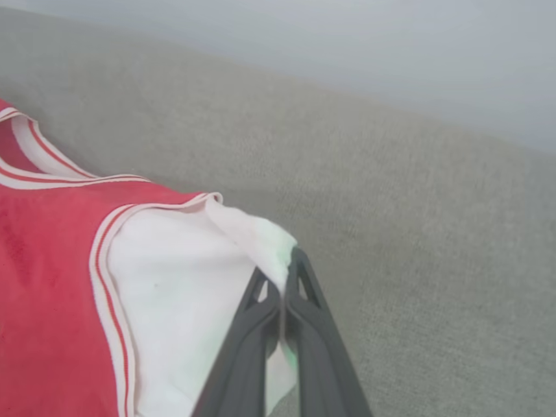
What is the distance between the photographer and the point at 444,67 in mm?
382

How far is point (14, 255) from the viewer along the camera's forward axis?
0.692 ft

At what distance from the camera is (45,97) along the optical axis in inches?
12.87

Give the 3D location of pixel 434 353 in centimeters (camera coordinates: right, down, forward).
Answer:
(10.7, 9.9, 22.1)

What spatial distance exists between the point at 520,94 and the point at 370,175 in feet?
0.845

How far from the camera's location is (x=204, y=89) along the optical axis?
1.053ft

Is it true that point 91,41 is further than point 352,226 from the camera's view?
Yes

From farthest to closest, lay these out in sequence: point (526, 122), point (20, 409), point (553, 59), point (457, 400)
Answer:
1. point (526, 122)
2. point (553, 59)
3. point (457, 400)
4. point (20, 409)

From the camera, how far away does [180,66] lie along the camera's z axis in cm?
33.7

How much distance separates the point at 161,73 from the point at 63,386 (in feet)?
0.944

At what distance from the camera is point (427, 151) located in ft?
0.948

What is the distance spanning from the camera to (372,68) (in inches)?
16.59

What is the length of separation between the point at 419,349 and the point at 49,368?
23.4 cm

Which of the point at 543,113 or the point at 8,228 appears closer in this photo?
the point at 8,228

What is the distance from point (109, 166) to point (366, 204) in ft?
0.752

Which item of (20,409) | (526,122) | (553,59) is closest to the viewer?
(20,409)

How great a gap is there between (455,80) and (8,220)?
0.476m

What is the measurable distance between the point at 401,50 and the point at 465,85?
0.305 feet

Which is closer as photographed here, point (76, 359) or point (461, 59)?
point (76, 359)

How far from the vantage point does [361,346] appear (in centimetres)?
22.4

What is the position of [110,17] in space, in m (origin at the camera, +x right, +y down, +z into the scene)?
(-0.267, -0.306, 0.497)

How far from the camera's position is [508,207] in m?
0.265

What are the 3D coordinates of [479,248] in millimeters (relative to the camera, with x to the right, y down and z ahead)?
(156, 31, 250)
